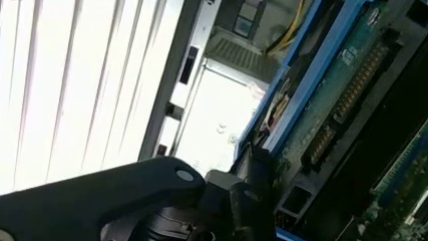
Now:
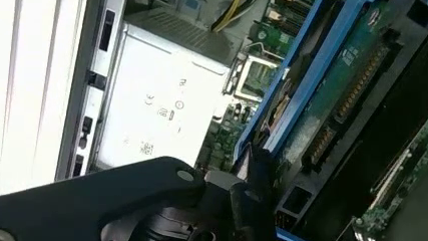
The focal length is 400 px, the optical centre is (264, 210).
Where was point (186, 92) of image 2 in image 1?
hidden
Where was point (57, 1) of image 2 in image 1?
[112, 25]
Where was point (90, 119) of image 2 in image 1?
[165, 148]
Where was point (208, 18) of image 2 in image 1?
[260, 42]
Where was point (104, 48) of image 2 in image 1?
[184, 81]
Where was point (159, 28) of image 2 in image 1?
[231, 59]
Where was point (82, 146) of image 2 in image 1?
hidden
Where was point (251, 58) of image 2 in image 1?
hidden
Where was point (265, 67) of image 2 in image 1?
hidden
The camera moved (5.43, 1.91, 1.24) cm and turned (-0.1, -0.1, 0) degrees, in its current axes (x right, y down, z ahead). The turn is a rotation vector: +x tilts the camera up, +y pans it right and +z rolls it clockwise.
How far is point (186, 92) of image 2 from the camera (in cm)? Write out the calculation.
Same point in image 1: hidden, so can't triangulate
Depth ≈ 29.8 cm
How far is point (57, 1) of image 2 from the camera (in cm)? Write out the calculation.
Same point in image 1: (112, 25)
Lens distortion: small
Corrected for the turn = (112, 25) rotated by (0.1, 0.1, 0) degrees = (113, 24)
Disparity in x = 113 − 57 = 56 px
Pixels from centre = 113 − 264 = -151 px
Depth = (focal length × move right − pixels from centre × move ahead) ÷ disparity = (400 × 5.43 − (-151) × 1.24) ÷ 56 = (2172 − (-187.24)) ÷ 56 = 2359.24 ÷ 56 = 42.1 cm
